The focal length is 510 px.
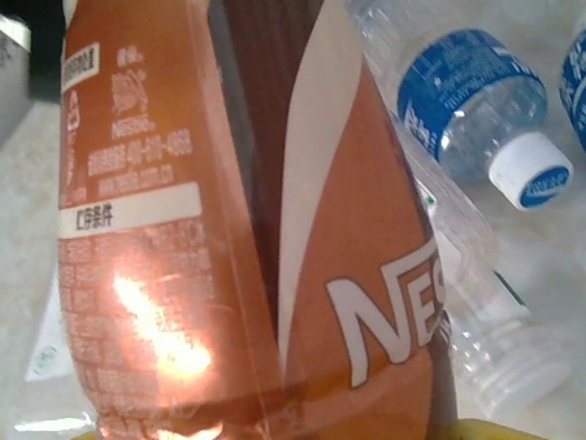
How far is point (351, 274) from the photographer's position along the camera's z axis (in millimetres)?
61

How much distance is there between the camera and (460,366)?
199mm

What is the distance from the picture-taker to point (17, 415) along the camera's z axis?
368mm

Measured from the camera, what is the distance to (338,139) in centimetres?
6.4

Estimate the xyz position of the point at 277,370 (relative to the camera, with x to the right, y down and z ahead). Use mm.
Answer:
(-2, 17, 55)

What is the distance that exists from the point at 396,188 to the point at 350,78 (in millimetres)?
16

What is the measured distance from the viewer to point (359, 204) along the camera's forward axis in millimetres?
64

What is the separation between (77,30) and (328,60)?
1.28 inches

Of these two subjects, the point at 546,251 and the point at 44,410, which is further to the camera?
the point at 44,410

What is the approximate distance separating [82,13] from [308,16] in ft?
0.095

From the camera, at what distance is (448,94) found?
23.8 centimetres

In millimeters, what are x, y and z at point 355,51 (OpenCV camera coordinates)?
(9, -23, 71)

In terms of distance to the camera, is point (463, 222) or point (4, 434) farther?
point (4, 434)

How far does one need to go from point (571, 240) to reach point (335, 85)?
214 mm

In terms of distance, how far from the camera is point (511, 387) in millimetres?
181

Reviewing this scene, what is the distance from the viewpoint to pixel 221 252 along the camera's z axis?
57mm

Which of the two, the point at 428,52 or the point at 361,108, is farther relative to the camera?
the point at 428,52

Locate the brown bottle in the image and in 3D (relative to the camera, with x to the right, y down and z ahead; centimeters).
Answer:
(224,192), at (-0.8, -0.3, 5.8)
